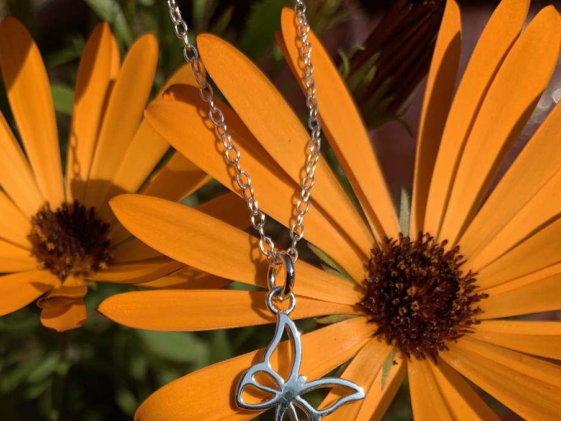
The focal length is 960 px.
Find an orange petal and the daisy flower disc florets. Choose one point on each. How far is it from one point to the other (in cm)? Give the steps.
Orange petal: at (473, 97), depth ≈ 12.4 cm
Daisy flower disc florets: at (420, 295), depth ≈ 13.1 cm
Offset across the image ≈ 2.6 cm
Depth offset = 13.1 - 12.4 = 0.7 cm
Distance = √(offset across the image² + depth offset²) = √(2.6² + 0.7²) = 2.7 cm
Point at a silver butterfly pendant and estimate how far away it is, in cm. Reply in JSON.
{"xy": [291, 390], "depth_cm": 11.6}
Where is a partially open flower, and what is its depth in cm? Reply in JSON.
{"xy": [394, 58], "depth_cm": 13.0}
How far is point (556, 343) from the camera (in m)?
0.122
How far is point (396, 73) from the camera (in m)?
0.132
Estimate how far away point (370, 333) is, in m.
0.129
